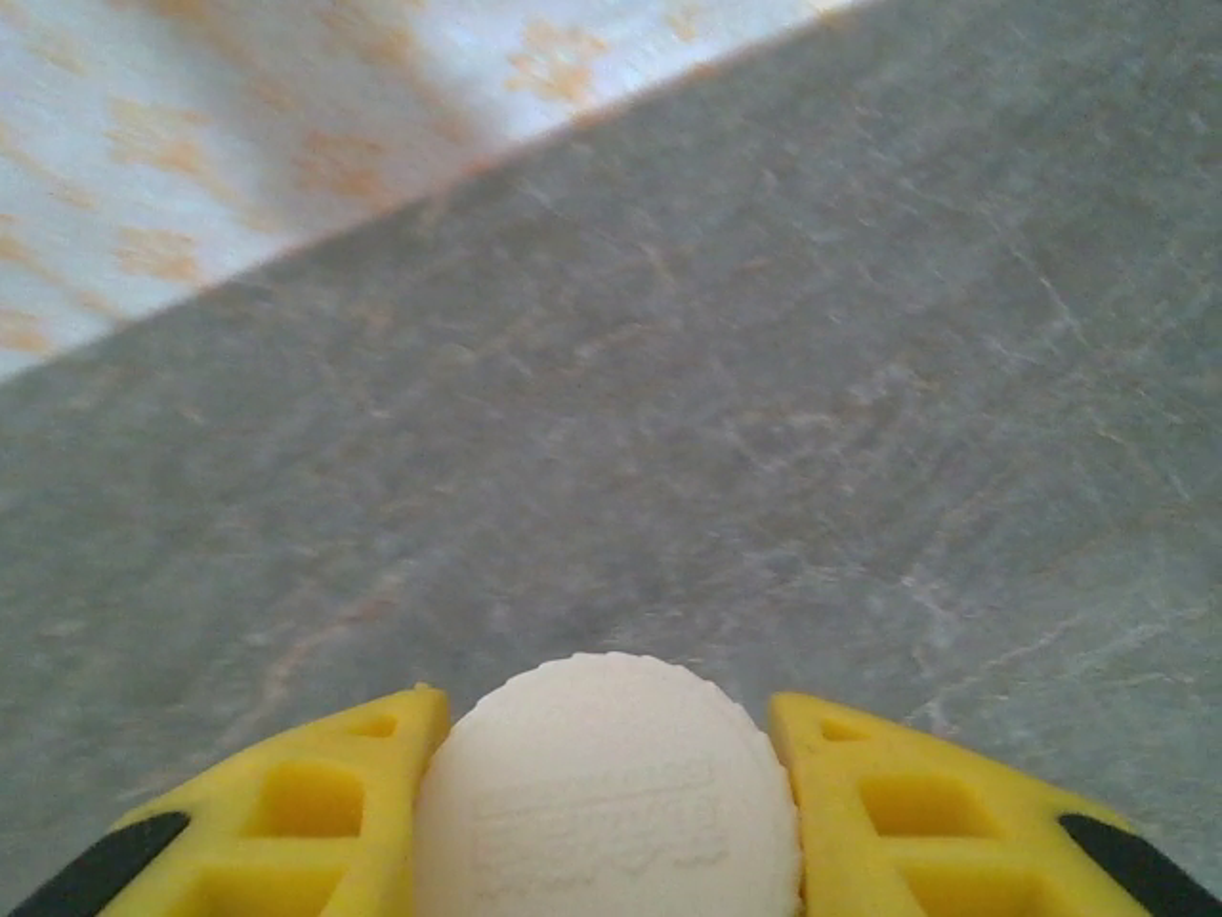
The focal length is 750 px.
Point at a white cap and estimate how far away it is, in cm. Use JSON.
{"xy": [604, 788], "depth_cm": 7.0}
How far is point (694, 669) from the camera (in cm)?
28.9
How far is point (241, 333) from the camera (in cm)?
47.3
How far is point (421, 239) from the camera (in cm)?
44.4
